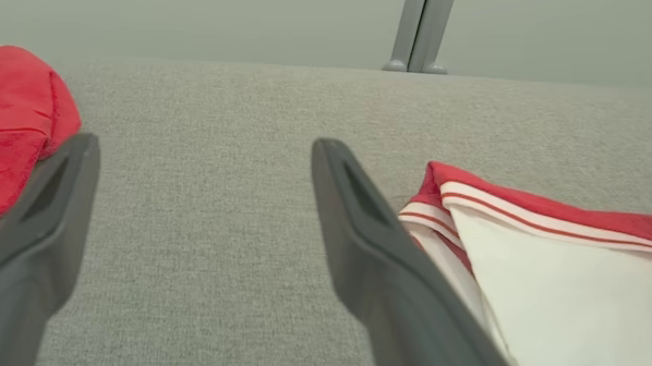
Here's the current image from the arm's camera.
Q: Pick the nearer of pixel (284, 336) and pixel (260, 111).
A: pixel (284, 336)
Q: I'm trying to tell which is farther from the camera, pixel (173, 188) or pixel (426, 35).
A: pixel (426, 35)
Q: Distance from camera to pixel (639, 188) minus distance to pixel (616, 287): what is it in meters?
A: 0.114
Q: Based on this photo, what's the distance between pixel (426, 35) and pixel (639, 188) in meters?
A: 0.554
